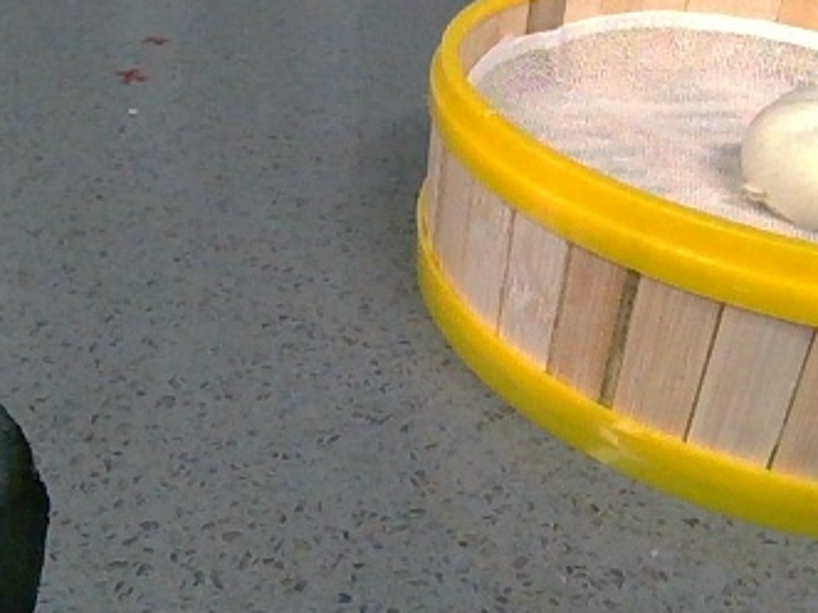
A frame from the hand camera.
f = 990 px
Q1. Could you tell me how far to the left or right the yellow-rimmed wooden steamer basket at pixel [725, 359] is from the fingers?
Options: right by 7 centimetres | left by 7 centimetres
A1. right by 7 centimetres

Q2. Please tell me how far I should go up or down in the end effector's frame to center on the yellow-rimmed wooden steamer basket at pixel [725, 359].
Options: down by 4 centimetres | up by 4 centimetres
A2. down by 4 centimetres

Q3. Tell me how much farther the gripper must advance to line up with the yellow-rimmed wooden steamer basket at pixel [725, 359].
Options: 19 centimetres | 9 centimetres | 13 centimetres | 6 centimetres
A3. 9 centimetres

